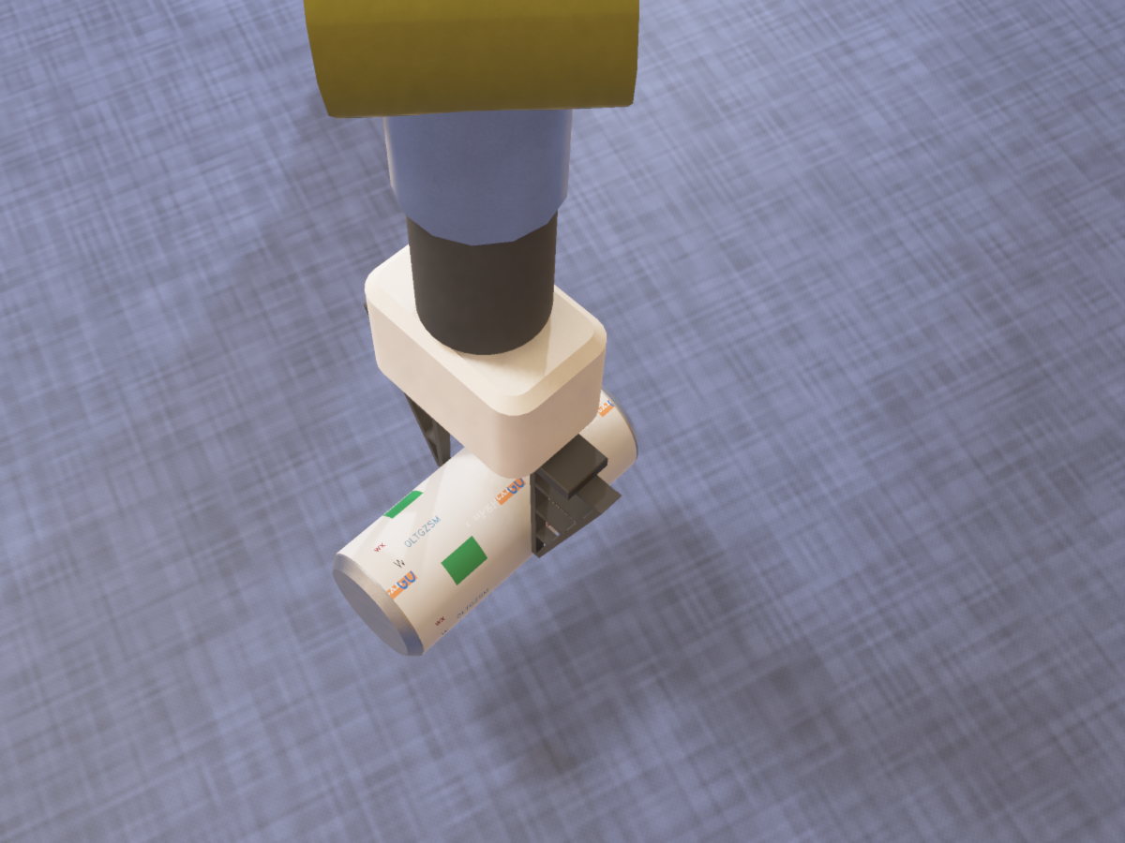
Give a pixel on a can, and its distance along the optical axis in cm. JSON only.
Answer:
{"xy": [456, 540], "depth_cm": 49.1}

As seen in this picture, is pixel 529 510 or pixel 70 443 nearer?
pixel 529 510

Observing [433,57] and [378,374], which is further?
[378,374]

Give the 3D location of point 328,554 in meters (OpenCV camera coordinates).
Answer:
(-0.118, 0.067, 0.628)

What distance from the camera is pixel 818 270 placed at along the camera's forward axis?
0.705m

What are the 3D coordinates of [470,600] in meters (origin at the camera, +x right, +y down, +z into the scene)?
(-0.037, 0.072, 0.499)

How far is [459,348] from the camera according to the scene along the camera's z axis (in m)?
0.388

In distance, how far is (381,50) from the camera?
0.270m

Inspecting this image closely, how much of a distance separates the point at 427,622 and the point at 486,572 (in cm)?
3.1

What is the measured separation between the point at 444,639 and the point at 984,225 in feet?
1.271

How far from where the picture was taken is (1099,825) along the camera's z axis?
0.568m

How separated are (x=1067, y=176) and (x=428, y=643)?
483 millimetres

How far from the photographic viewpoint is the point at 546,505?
0.478 m

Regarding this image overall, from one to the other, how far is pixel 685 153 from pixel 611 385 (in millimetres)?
164

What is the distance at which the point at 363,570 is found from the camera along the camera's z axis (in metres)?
0.481

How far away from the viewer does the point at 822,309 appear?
693mm

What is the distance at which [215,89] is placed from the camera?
765 millimetres

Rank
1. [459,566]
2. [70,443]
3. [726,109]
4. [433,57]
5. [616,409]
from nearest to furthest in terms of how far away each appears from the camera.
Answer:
[433,57] → [459,566] → [616,409] → [70,443] → [726,109]
